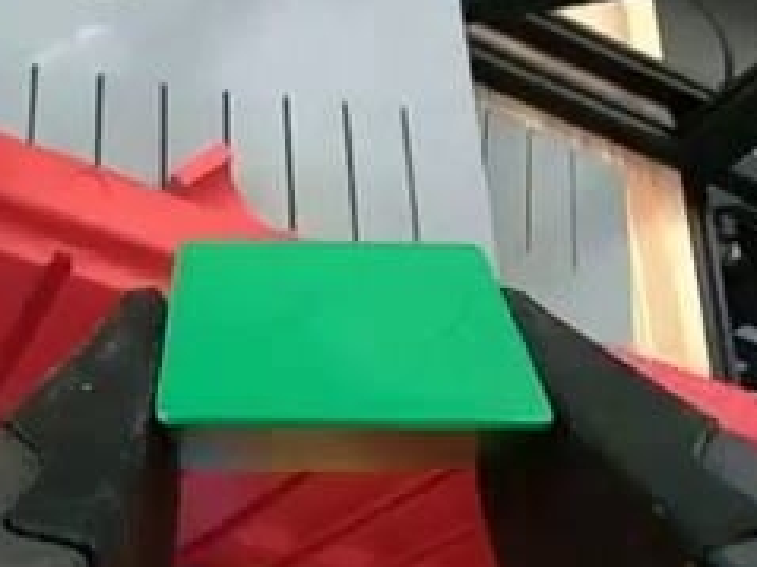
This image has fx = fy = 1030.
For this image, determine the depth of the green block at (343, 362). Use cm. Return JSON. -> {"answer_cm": 8.7}
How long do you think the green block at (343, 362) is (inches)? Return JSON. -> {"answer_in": 1.2}
